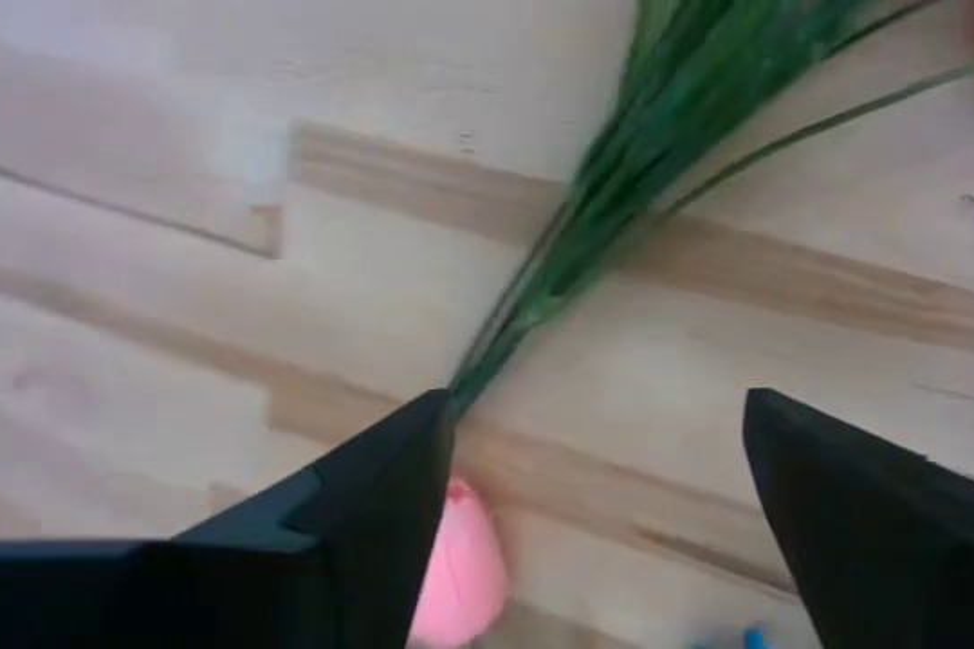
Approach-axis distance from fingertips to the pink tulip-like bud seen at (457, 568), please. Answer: 3 cm
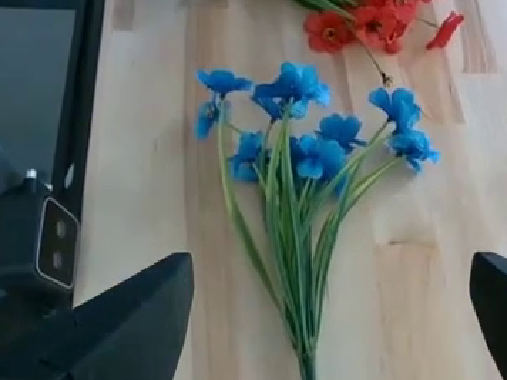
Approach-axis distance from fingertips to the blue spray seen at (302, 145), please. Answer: 18 cm
